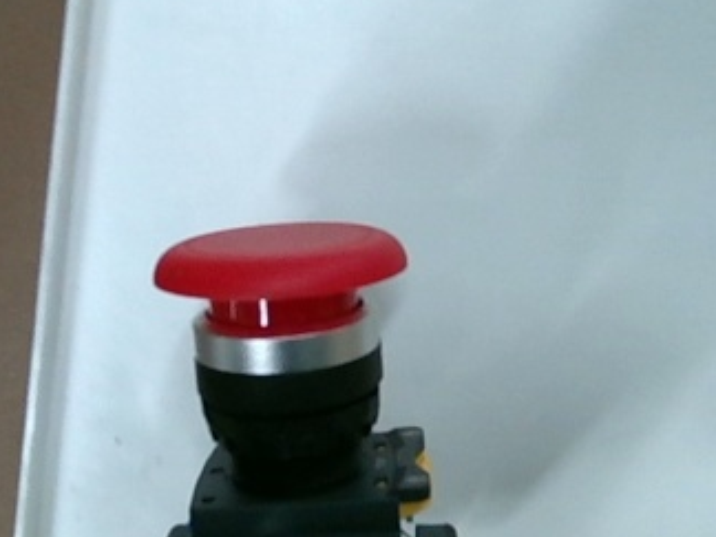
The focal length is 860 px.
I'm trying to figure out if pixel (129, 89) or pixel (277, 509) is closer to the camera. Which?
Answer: Pixel (277, 509)
